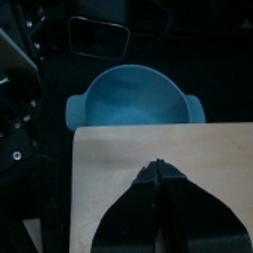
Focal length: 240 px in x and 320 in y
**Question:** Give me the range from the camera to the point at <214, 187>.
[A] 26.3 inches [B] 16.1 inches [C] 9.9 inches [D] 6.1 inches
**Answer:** D

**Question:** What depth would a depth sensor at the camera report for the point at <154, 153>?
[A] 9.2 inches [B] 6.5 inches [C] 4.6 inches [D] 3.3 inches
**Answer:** B

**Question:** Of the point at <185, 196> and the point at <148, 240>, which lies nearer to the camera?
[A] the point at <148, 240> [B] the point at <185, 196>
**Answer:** A

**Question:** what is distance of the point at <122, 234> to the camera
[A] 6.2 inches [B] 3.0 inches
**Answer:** B

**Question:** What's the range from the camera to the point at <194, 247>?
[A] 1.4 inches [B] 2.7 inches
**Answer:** B

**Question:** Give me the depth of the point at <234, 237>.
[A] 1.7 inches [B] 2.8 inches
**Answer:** B

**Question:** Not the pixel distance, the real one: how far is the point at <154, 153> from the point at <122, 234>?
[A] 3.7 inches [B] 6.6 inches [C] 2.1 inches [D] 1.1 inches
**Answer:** A

